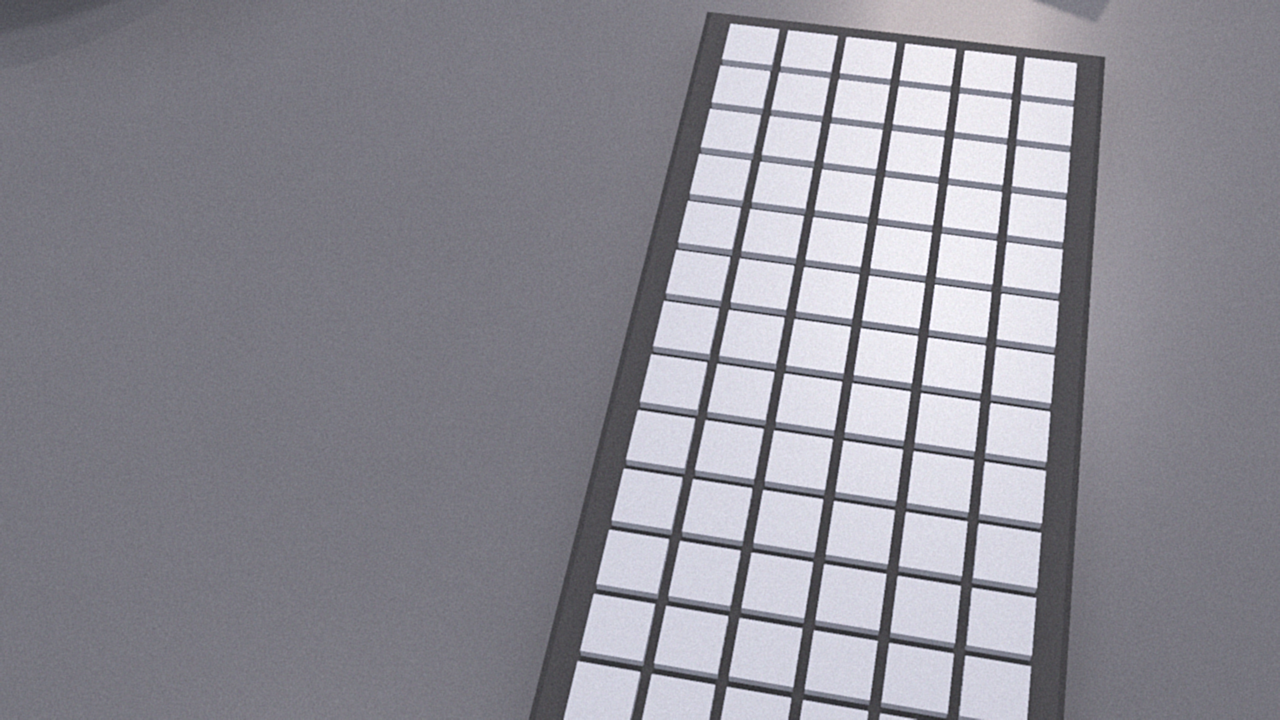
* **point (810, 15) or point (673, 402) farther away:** Point (810, 15)
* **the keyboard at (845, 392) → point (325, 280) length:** 6.5 inches
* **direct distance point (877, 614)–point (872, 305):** 3.8 inches
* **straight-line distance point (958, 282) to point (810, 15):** 5.2 inches
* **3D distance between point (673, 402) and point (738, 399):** 0.7 inches
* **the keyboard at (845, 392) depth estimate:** 18.2 inches
